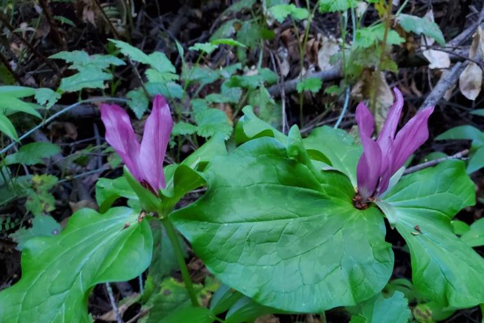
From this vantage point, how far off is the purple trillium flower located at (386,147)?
36.9 centimetres.

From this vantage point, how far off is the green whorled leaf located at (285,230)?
35.1 centimetres.

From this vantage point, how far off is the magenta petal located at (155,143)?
36.3 centimetres.

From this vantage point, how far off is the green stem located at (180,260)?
38.9 centimetres.

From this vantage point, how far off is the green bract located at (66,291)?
34.7 centimetres.

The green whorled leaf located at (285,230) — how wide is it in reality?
12.3 centimetres.

